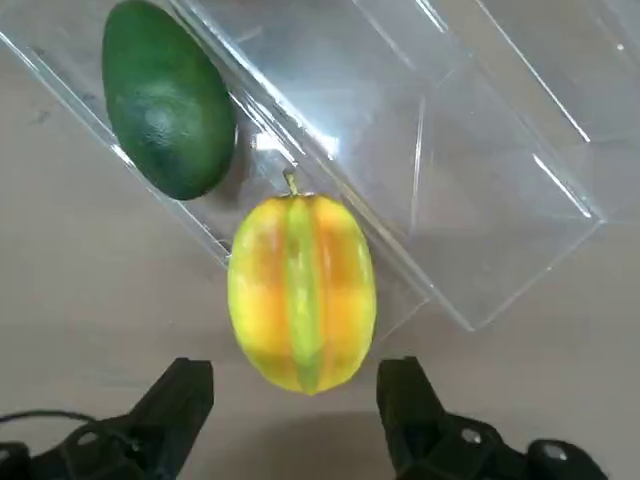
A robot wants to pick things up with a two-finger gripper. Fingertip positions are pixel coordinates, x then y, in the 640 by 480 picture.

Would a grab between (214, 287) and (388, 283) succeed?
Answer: Yes

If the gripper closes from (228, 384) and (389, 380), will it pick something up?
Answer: No

